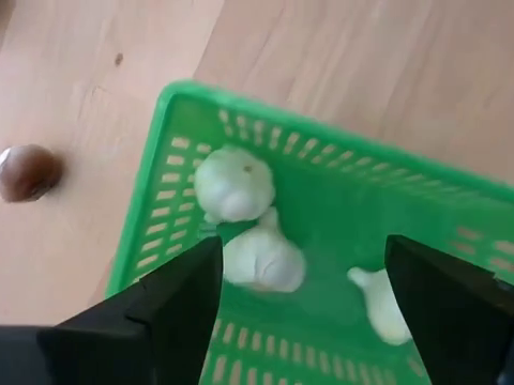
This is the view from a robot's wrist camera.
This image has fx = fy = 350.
If the gripper must avoid moving toward the brown mushroom, should it shift right or left in the camera image? Answer in JSON.
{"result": "right"}
If the gripper's shell got scuffed by the brown mushroom, which side, left or right in the camera's view, would the scuff least likely be on? Answer in JSON.
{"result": "right"}
